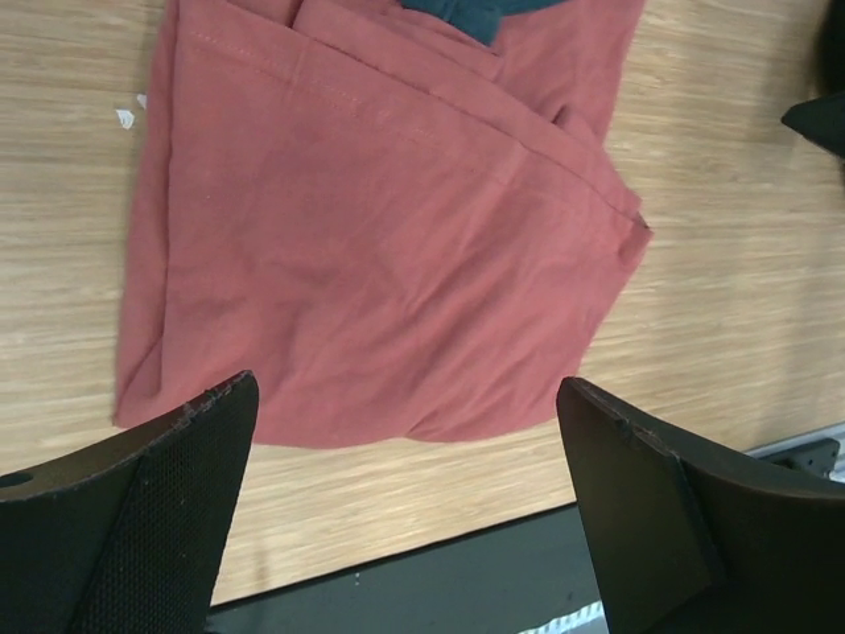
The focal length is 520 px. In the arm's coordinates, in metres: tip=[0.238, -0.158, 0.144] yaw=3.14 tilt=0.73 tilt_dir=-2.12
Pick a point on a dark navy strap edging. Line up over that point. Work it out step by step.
Dark navy strap edging: pixel (477, 19)
Going straight down, the gripper lands at: (312, 297)
Offset right in the image ≈ 0.086 m
Offset up in the image ≈ 0.131 m
Image right, in the arm's axes = (cos(yaw), sin(yaw)) = (cos(3.14), sin(3.14)) = (-1.000, 0.002)
Image up, in the arm's axes = (-sin(yaw), cos(yaw)) = (-0.002, -1.000)
Move = offset right · image right + offset up · image up = 0.086 · (-1.000, 0.002) + 0.131 · (-0.002, -1.000) = (-0.086, -0.131) m
New position = tip + move = (0.238, -0.158) + (-0.086, -0.131) = (0.152, -0.289) m
Length of the move = √((-0.086)² + (-0.131)²) = 0.157 m
Already lined up (within 0.02 m)? 0.157 ≥ 0.02, so no
